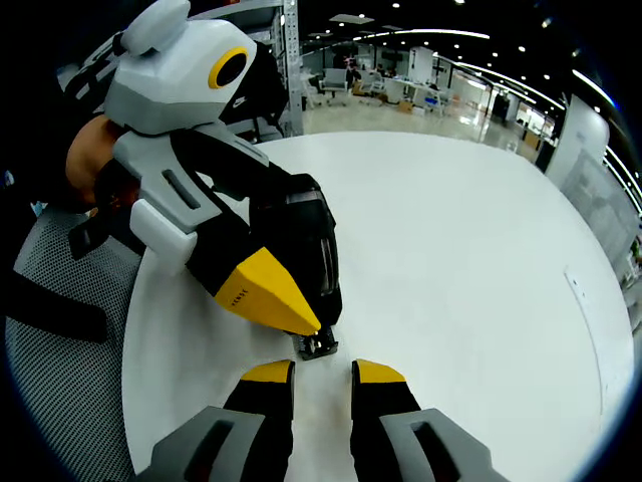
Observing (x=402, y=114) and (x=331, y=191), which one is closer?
(x=331, y=191)

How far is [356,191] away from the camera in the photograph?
252 mm

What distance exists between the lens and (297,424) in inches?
4.24

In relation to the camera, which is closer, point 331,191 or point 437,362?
point 437,362

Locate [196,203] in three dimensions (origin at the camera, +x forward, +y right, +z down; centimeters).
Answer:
(7.9, -5.6, -2.3)

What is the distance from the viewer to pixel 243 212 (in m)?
0.25

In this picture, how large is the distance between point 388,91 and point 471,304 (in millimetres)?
4672

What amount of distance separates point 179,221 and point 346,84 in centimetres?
450.1

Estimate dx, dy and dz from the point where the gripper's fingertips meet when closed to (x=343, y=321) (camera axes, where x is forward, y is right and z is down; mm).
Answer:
(29, 11, -12)

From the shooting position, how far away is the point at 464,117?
322.4 centimetres

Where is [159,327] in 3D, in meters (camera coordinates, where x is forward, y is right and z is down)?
(0.144, -0.150, 0.066)

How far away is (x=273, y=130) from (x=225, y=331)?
971 millimetres

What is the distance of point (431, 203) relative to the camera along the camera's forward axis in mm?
243

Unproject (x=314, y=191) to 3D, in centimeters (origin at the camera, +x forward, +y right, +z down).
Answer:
(10.5, -0.5, -3.3)

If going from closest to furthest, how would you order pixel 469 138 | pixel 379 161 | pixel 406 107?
pixel 379 161 < pixel 469 138 < pixel 406 107

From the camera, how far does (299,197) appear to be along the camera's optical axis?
0.335 feet

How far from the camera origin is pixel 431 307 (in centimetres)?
15.9

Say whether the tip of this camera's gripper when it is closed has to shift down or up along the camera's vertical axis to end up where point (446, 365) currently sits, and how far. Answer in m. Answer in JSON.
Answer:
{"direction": "down", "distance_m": 0.023}

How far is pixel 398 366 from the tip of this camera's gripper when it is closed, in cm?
5.4

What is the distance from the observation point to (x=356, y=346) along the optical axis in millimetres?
142

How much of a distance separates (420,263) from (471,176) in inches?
10.65

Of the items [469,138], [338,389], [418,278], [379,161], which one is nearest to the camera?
[338,389]

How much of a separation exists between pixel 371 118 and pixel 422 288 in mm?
3360

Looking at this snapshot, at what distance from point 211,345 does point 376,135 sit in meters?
0.47

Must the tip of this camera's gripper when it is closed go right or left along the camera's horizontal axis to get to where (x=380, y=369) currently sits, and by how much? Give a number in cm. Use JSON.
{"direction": "right", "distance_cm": 2.3}

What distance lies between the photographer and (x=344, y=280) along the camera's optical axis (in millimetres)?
177

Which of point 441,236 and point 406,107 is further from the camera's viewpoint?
point 406,107
